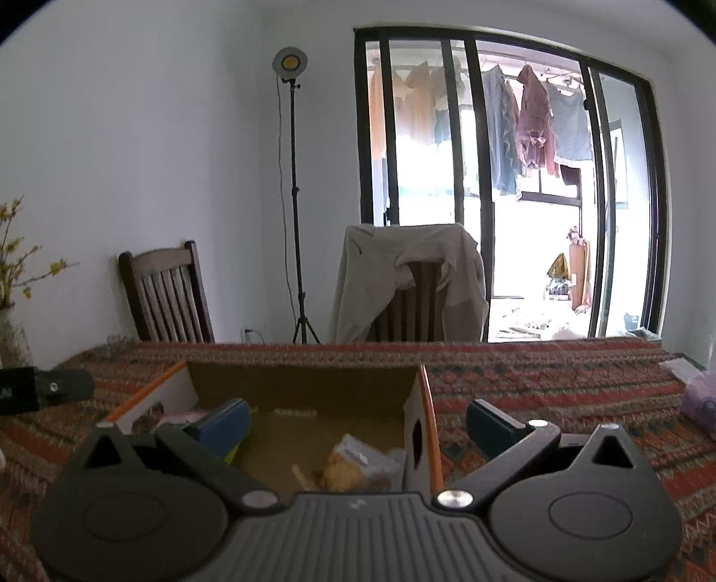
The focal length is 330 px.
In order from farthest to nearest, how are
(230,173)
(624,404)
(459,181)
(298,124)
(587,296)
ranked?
(587,296) > (459,181) > (298,124) > (230,173) > (624,404)

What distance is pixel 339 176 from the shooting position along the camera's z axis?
5.919 feet

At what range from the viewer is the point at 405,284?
1151 mm

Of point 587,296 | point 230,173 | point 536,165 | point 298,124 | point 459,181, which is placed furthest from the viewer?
point 587,296

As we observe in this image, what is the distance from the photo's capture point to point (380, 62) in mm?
1611

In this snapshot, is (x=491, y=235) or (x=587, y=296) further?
(x=587, y=296)

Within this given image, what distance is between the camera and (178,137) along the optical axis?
3.200ft

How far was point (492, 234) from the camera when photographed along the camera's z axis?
1881 millimetres

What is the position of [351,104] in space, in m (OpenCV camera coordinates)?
(-0.047, -1.313, 1.690)

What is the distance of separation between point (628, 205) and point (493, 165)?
1.152m

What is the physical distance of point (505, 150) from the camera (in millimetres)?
2104

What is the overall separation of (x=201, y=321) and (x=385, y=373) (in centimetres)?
99.5

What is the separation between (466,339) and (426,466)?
961 millimetres

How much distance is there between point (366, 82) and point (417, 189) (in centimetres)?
78.0

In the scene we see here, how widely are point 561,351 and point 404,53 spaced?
2206mm

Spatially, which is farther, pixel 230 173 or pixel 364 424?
pixel 230 173

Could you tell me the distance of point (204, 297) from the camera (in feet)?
3.852

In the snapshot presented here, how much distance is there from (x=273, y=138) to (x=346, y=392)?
1.825 meters

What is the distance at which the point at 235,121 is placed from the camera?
4.579 feet

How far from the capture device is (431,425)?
0.270 metres

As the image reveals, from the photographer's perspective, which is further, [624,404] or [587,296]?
[587,296]

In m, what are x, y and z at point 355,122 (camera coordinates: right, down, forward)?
(-0.020, -1.191, 1.727)

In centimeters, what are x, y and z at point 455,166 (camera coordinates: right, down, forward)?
(58.9, -95.7, 182.2)
